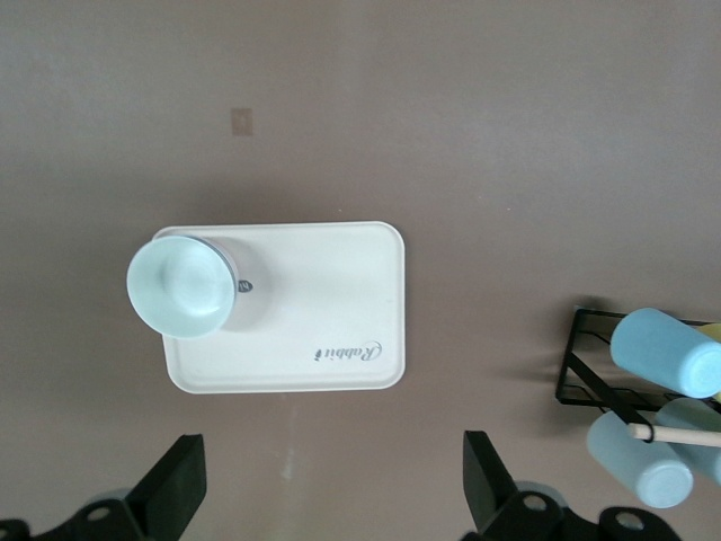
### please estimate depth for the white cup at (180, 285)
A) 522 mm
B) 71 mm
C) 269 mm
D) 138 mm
A

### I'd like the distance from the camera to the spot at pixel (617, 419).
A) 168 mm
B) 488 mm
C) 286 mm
B

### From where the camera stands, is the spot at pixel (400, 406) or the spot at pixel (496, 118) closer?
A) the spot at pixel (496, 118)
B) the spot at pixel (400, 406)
A

